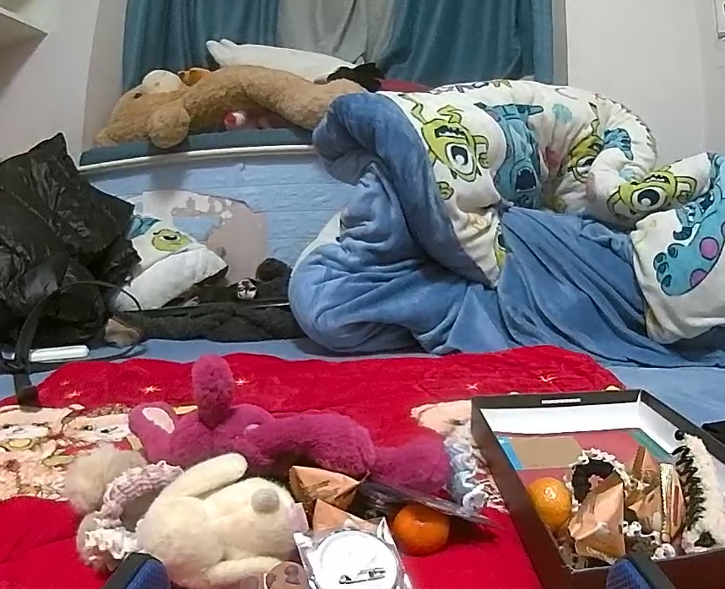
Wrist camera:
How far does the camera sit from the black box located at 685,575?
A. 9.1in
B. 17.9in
A.
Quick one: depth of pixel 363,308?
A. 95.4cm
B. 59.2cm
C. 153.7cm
A.
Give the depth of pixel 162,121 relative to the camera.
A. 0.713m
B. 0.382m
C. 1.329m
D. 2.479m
C.
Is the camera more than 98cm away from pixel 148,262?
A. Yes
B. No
A.
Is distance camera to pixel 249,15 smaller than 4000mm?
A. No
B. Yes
B.
